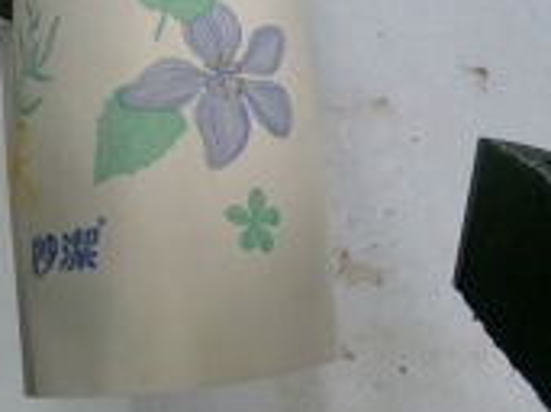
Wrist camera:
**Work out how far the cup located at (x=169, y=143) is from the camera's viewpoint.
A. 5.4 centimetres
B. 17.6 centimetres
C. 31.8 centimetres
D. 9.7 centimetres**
D

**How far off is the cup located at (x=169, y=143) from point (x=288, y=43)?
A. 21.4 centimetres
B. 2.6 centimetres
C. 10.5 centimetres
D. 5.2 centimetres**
B

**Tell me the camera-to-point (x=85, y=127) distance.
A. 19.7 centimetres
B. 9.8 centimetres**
B

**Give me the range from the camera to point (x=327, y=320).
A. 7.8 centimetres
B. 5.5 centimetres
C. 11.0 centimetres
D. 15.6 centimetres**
C

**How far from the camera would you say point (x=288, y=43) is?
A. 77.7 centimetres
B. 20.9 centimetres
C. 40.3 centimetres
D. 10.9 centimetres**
D

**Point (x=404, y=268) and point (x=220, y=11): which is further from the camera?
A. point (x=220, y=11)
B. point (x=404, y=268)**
B

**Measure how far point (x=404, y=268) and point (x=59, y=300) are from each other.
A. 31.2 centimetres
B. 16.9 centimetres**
B

